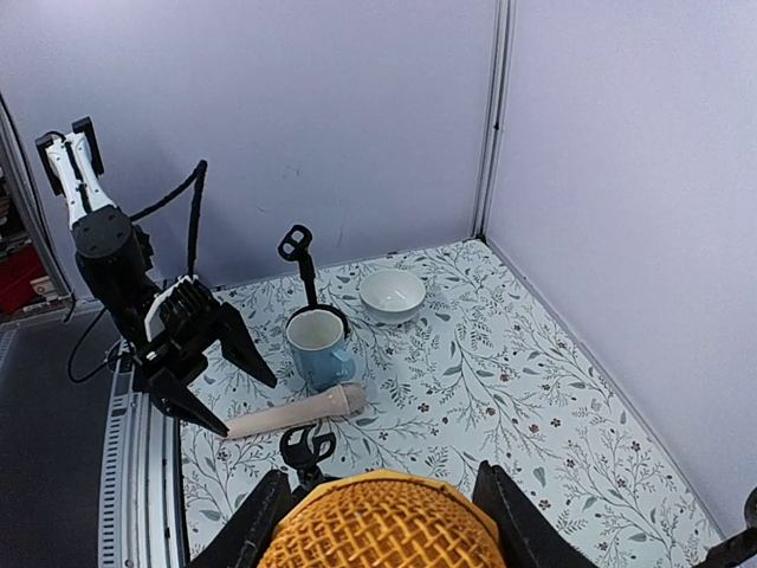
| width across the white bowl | 11.5 cm |
